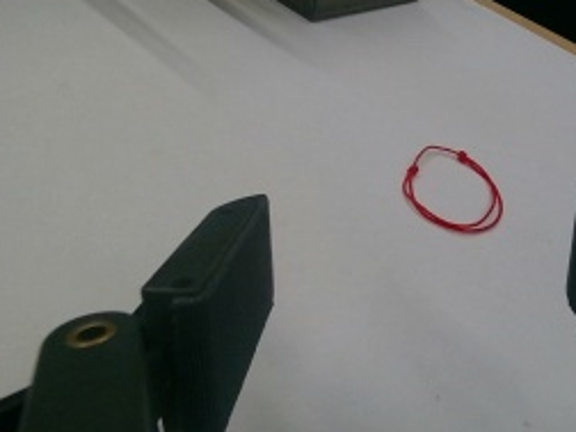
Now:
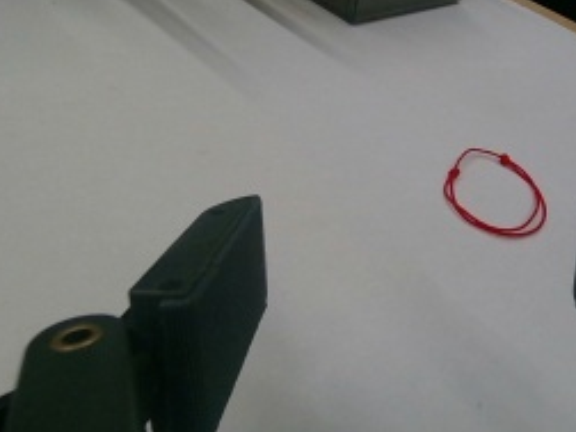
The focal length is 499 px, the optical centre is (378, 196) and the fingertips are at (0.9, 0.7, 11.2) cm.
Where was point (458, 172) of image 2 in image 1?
[417, 170]
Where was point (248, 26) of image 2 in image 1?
[204, 21]
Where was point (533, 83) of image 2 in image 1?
[491, 81]
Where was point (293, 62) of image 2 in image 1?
[252, 59]
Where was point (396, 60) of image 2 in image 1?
[356, 58]
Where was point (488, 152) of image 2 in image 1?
[446, 149]
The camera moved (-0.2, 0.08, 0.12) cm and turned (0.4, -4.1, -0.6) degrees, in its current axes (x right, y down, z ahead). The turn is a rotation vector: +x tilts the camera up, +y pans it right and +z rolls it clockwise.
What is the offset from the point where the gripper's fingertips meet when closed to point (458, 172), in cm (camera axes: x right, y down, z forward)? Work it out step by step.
Match in image 1: (417, 170)
Lens distortion: small
Corrected for the turn = (417, 170) rotated by (-0.4, 4.1, 0.6) degrees = (453, 174)
Disparity in x = 453 − 458 = -5 px, too small to triangulate
Depth ≈ 24.3 cm
Right of the camera = (x − centre x) × depth / focal length = (458 − 378) × 24.3 / 499 = 3.9 cm
Down from the camera = (y − centre y) × depth / focal length = (172 − 196) × 24.3 / 499 = -1.2 cm
Offset = (right, down, depth) − fingertips = (3.9, -1.2, 24.3) − (0.9, 0.7, 11.2) = (3.0, -1.9, 13.1) cm
Is that point where the fingertips would close? no
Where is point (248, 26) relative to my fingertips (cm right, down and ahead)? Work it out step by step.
Match in image 1: (204, 21)
Lens distortion: small
Corrected for the turn = (204, 21) rotated by (-0.4, 4.1, 0.6) degrees = (245, 27)
Disparity in x = 245 − 248 = -3 px, too small to triangulate
Depth ≈ 31.1 cm
Right of the camera = (x − centre x) × depth / focal length = (248 − 378) × 31.1 / 499 = -8.1 cm
Down from the camera = (y − centre y) × depth / focal length = (26 − 196) × 31.1 / 499 = -10.6 cm
Offset = (right, down, depth) − fingertips = (-8.1, -10.6, 31.1) − (0.9, 0.7, 11.2) = (-9.0, -11.3, 19.9) cm
Is that point where the fingertips would close? no
